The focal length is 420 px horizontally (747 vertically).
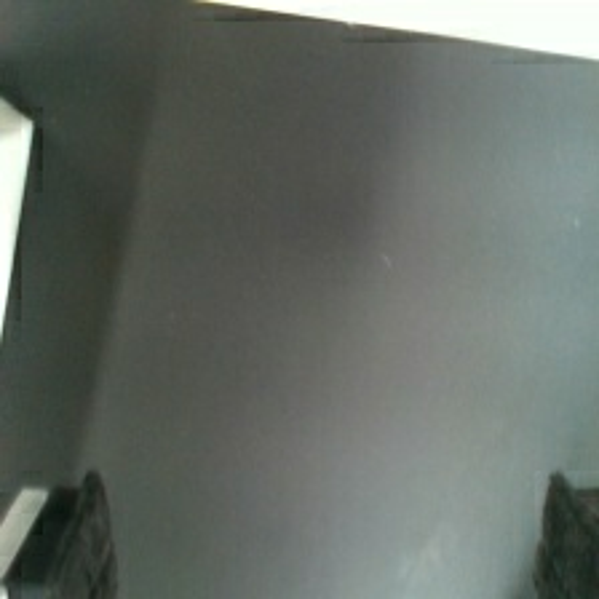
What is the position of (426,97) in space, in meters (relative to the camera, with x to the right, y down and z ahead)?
(0.037, -0.034, 0.129)

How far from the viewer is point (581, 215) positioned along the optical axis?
0.442ft

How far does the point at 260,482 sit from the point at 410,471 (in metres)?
0.054

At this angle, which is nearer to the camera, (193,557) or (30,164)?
(30,164)

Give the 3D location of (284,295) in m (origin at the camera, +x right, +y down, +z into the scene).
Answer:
(-0.006, 0.000, 0.141)

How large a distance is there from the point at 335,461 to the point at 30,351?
0.108m

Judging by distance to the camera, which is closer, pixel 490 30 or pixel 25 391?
pixel 490 30

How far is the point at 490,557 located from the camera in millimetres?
158

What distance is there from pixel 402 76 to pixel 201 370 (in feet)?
0.279

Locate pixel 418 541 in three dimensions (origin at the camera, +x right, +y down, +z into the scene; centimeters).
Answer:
(4.3, 5.2, 15.8)

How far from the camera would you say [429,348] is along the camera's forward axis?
0.471ft

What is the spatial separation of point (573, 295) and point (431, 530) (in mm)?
66

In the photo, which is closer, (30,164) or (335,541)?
(30,164)

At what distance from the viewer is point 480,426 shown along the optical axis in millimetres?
149

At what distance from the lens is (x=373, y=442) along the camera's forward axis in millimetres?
150

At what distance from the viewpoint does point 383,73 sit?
12.8 centimetres

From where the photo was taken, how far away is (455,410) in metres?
0.148

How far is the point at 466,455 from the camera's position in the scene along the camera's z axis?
0.151 meters

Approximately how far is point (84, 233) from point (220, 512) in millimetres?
72

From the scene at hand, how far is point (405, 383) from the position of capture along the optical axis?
14.6cm

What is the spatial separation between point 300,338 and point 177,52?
0.064 m
